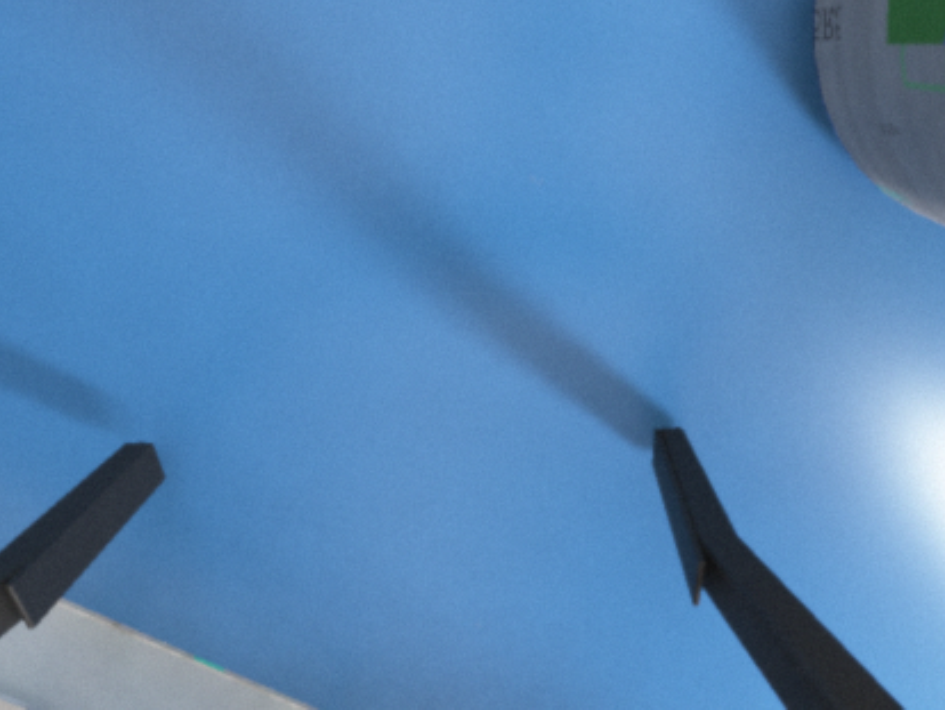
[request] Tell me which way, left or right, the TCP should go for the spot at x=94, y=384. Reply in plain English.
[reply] For alignment with the spot at x=94, y=384, the direction of travel is left.
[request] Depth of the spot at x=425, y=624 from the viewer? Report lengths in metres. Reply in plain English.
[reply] Measured from the camera, the spot at x=425, y=624 is 0.143 metres away.
